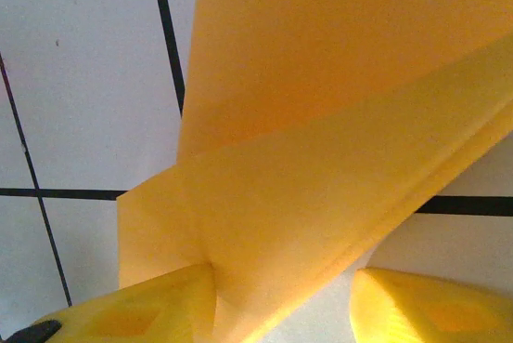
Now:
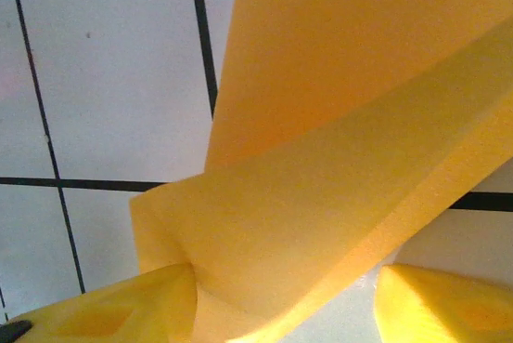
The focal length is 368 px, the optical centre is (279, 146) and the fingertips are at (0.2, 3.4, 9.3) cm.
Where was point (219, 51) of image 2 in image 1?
[185, 55]
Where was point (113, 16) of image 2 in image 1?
[80, 23]
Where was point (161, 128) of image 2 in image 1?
[134, 135]
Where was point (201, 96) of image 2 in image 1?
[171, 100]
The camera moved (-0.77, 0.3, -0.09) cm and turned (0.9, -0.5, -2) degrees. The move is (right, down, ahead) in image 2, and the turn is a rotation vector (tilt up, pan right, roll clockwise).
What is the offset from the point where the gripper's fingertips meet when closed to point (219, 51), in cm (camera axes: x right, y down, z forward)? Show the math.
Match in image 1: (185, 55)
Lens distortion: small
Without the rotation = (185, 55) rotated by (-0.9, 0.5, 2) degrees = (192, 58)
Disparity in x = 192 - 219 = -27 px
Pixels from centre = 192 - 279 = -87 px
Depth = (focal length × move right - pixels from centre × move ahead) / disparity = (368 × (-0.77) - (-87) × (-0.09)) / (-27) = (-283.36 - 7.83) / (-27) = -291.19 / (-27) = 10.8 cm
Right of the camera = (x - centre x) × depth / focal length = (219 - 279) × 10.8 / 368 = -1.8 cm
Down from the camera = (y - centre y) × depth / focal length = (51 - 146) × 10.8 / 368 = -2.8 cm
From the fingertips = (right, down, depth) - fingertips = (-1.8, -2.8, 10.8) - (0.2, 3.4, 9.3) = (-2.0, -6.2, 1.5) cm
Would the fingertips close on that exact spot? no
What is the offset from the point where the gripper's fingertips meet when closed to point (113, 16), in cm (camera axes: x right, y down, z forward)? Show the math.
Match in image 1: (80, 23)
Lens distortion: small
Without the rotation = (80, 23) rotated by (-0.9, 0.5, 2) degrees = (89, 23)
Disparity in x = 89 - 113 = -24 px
Pixels from centre = 89 - 279 = -190 px
Depth = (focal length × move right - pixels from centre × move ahead) / disparity = (368 × (-0.77) - (-190) × (-0.09)) / (-24) = (-283.36 - 17.1) / (-24) = -300.46 / (-24) = 12.5 cm
Right of the camera = (x - centre x) × depth / focal length = (113 - 279) × 12.5 / 368 = -5.6 cm
Down from the camera = (y - centre y) × depth / focal length = (16 - 146) × 12.5 / 368 = -4.4 cm
From the fingertips = (right, down, depth) - fingertips = (-5.6, -4.4, 12.5) - (0.2, 3.4, 9.3) = (-5.8, -7.8, 3.2) cm
Would the fingertips close on that exact spot? no
